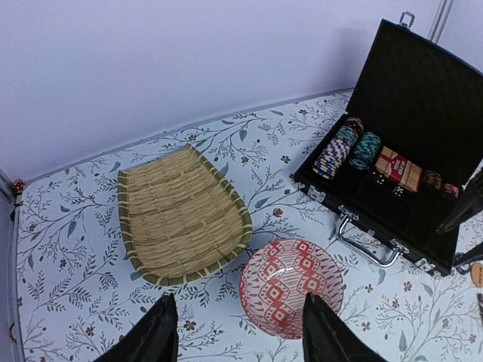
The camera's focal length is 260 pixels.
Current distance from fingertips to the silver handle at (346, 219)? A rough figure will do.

30 centimeters.

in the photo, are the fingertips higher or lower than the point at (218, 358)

Higher.

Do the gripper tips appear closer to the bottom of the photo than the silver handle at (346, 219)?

Yes.

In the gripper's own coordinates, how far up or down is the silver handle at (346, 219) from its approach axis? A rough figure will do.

12 centimeters down.

